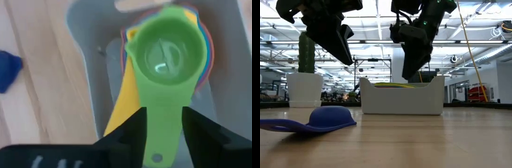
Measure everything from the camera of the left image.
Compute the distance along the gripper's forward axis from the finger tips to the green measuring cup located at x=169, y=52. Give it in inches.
About 0.9 inches, forward only.
